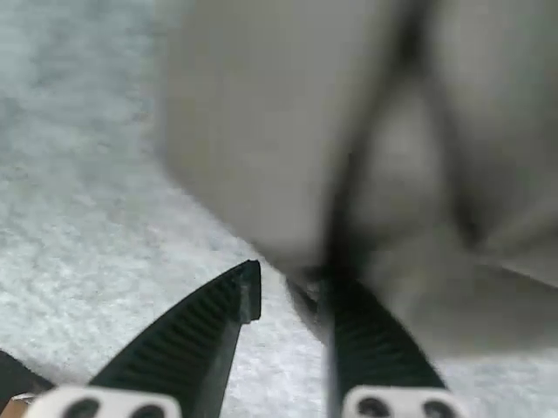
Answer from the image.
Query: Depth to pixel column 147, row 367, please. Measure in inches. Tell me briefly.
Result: 3.3 inches.
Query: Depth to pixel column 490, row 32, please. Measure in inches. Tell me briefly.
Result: 3.2 inches.
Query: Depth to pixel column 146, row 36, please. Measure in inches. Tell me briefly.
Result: 3.5 inches.
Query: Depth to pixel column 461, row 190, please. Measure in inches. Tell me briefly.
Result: 4.2 inches.
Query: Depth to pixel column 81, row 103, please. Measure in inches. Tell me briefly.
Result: 4.0 inches.
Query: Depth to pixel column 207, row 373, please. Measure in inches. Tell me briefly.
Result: 3.4 inches.
